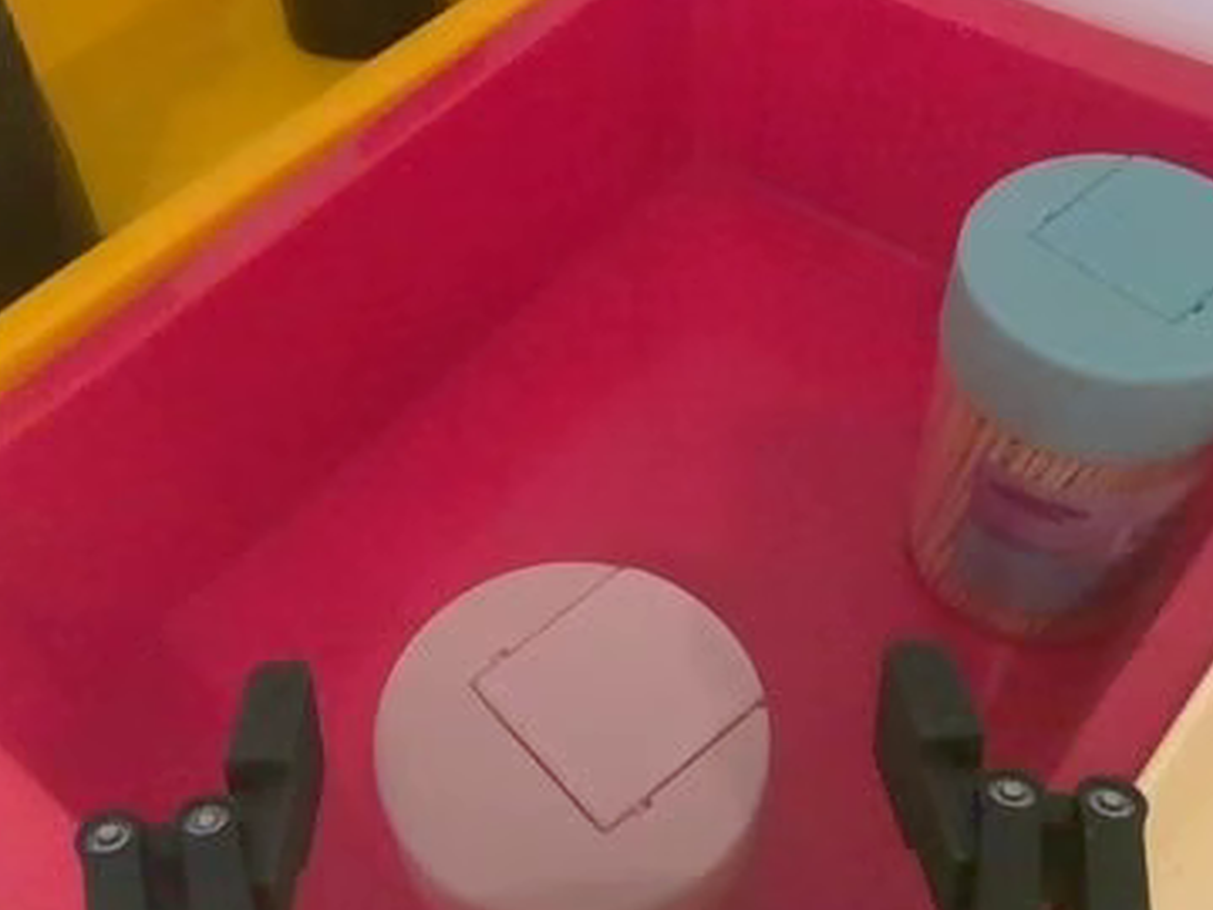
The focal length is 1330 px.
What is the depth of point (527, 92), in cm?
28.0
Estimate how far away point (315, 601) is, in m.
0.272
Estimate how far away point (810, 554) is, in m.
0.267
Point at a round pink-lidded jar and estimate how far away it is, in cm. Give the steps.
Location: (574, 813)
Edges: (375, 733), (767, 772)
Size in the image = √((767 − 375)² + (772 − 733)²) = 394 px
Physical size ≈ 4.9 cm
Distance = focal length × physical size / size in the image = 1330 × 4.9 / 394 = 16.5 cm
